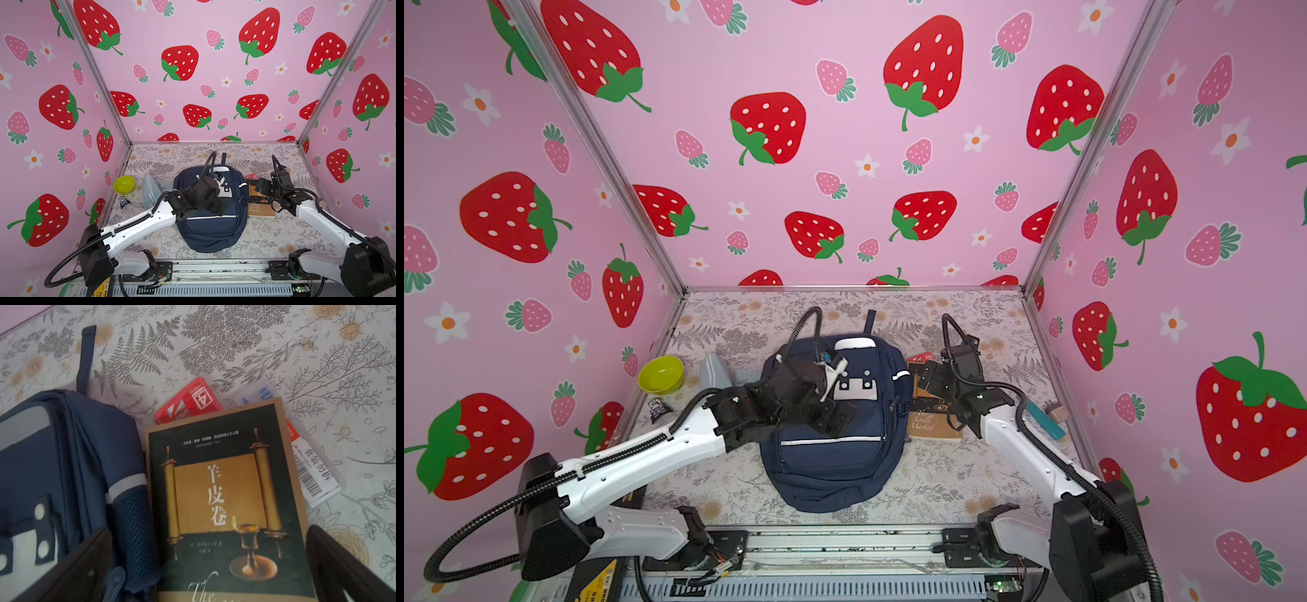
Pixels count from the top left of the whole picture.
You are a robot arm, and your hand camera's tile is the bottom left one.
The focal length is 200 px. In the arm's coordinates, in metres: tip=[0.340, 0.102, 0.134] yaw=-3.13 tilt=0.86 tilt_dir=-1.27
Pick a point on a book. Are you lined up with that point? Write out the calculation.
Book: pixel (223, 497)
Going straight down, the gripper lands at: (238, 522)
Error right in the image ≈ -0.012 m
Error up in the image ≈ 0.018 m
Image right, in the arm's axes = (cos(yaw), sin(yaw)) = (cos(-3.13), sin(-3.13)) = (-1.000, -0.012)
Image up, in the arm's axes = (-sin(yaw), cos(yaw)) = (0.012, -1.000)
Move = error right × image right + error up × image up = -0.012 × (-1.000, -0.012) + 0.018 × (0.012, -1.000) = (0.012, -0.018) m
New position = tip + move = (0.340, 0.102) + (0.012, -0.018) = (0.352, 0.084) m
Length of the move = √(0.012² + (-0.018)²) = 0.022 m
Lined up (within 0.02 m)? 0.022 ≥ 0.02, so no
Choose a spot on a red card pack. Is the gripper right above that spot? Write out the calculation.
Red card pack: pixel (190, 401)
Going straight down, the gripper lands at: (238, 522)
Error right in the image ≈ -0.054 m
Error up in the image ≈ 0.121 m
Image right, in the arm's axes = (cos(yaw), sin(yaw)) = (cos(-3.13), sin(-3.13)) = (-1.000, -0.012)
Image up, in the arm's axes = (-sin(yaw), cos(yaw)) = (0.012, -1.000)
Move = error right × image right + error up × image up = -0.054 × (-1.000, -0.012) + 0.121 × (0.012, -1.000) = (0.055, -0.120) m
New position = tip + move = (0.340, 0.102) + (0.055, -0.120) = (0.395, -0.018) m
Length of the move = √(0.055² + (-0.120)²) = 0.132 m
Lined up (within 0.02 m)? 0.132 ≥ 0.02, so no
